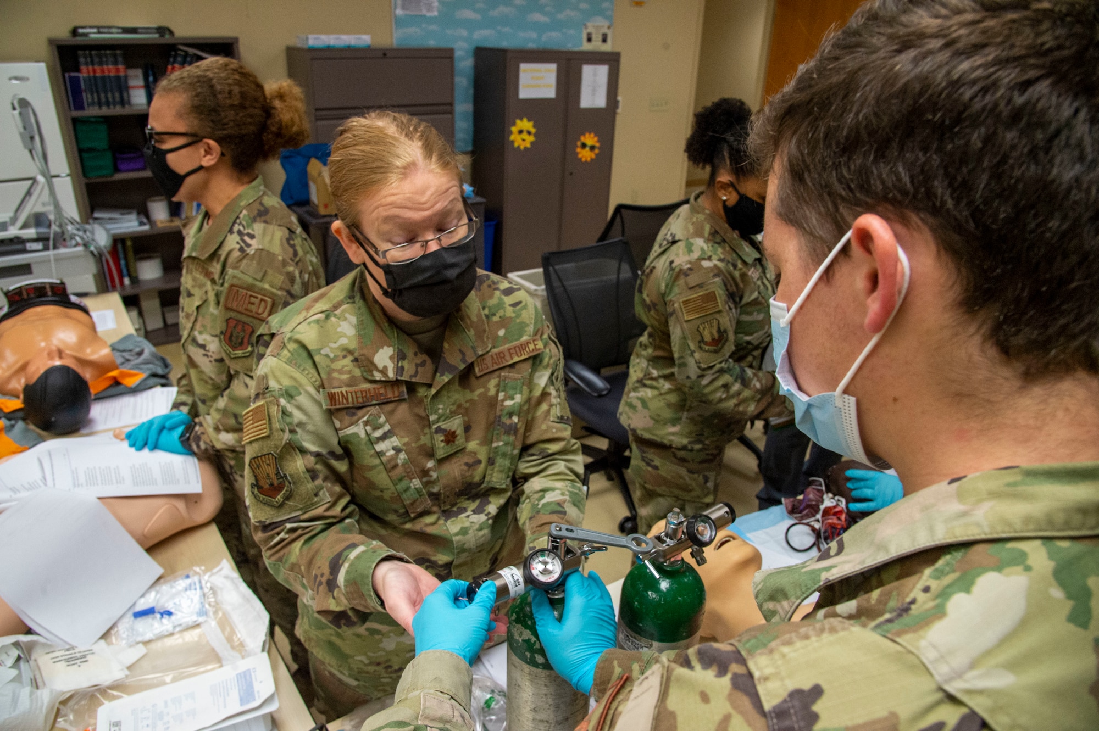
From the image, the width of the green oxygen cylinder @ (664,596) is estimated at 9.0 centimetres.
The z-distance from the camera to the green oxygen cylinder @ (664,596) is 82.3 centimetres.
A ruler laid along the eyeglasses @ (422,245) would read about 15.2 centimetres.
